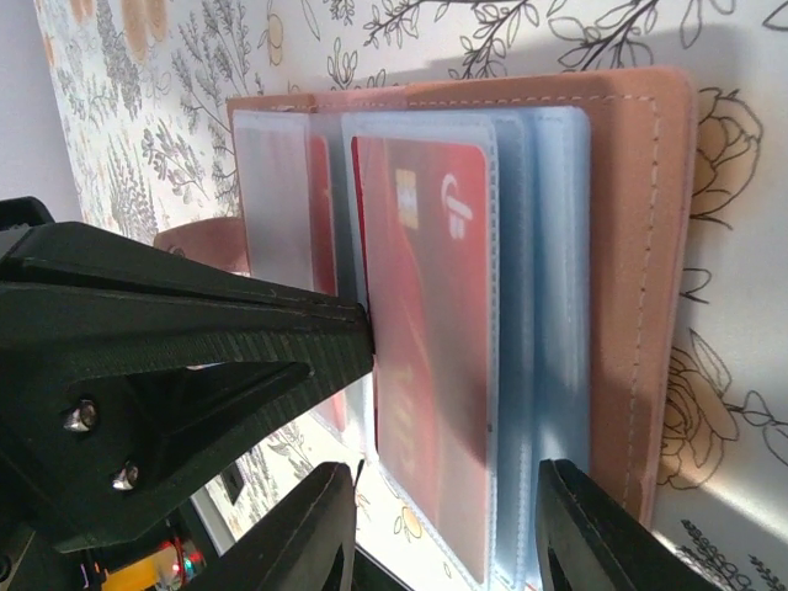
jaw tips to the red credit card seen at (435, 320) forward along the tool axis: 1.9 cm
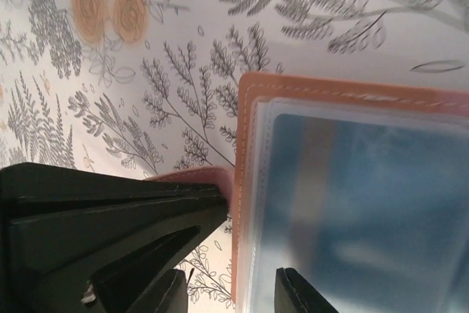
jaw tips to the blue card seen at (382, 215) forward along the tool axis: 1.1 cm
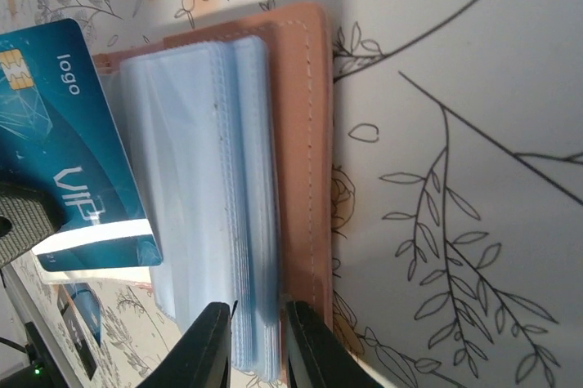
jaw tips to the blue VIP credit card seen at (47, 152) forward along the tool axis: 3.8 cm
